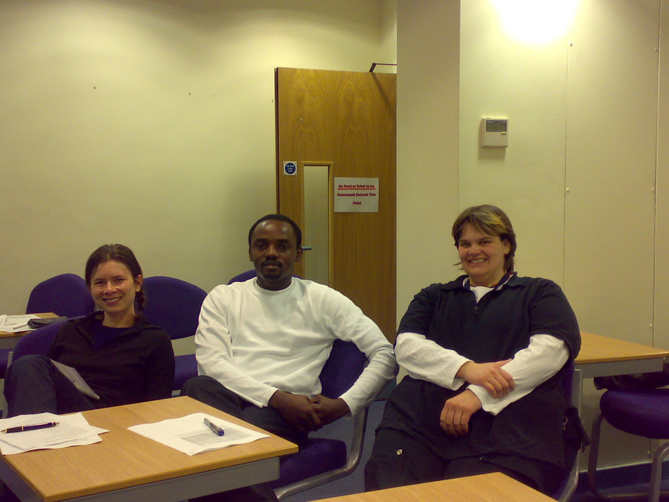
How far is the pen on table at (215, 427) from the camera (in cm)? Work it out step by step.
Opposite edges: (203, 420), (224, 435)
Actual size: about 5.6 cm
Apparent size = sqrt((224 - 203)^2 + (435 - 420)^2) = 26 px
Focal length: about 620 px
Depth = focal length * actual size / apparent size = 620 * 5.6 / 26 = 133.5 cm
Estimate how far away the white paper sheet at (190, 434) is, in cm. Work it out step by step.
Opposite edges: (127, 428), (269, 436)
Actual size: about 31.4 cm
Apparent size = sqrt((269 - 127)^2 + (436 - 428)^2) = 142 px
Depth = focal length * actual size / apparent size = 620 * 31.4 / 142 = 137.1 cm
